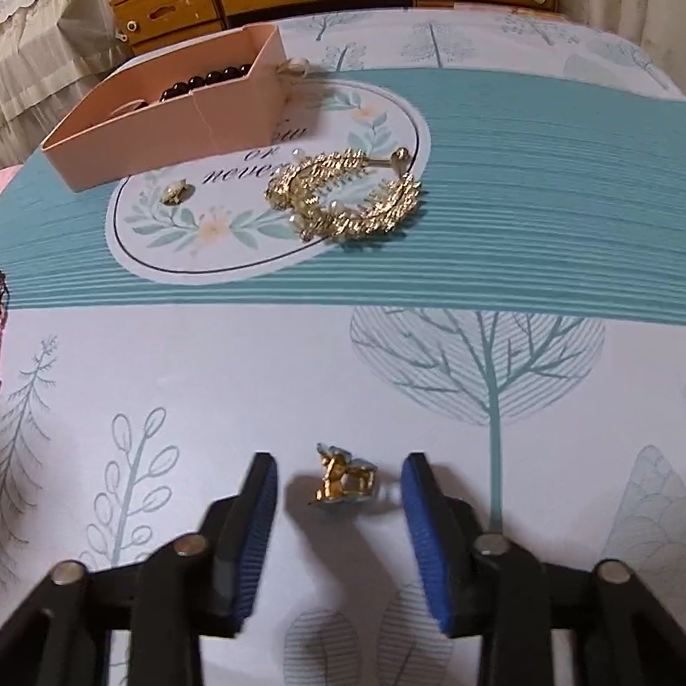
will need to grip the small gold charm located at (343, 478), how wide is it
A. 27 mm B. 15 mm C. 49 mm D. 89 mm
B
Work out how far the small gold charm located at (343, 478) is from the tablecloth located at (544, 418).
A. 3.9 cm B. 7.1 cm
B
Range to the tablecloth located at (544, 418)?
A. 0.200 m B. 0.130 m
B
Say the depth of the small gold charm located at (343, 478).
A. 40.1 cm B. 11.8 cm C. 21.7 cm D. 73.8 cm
B
